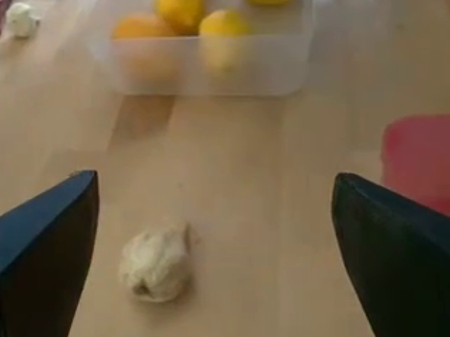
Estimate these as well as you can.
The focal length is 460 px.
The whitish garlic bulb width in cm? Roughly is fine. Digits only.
4
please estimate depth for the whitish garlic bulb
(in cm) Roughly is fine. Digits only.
26
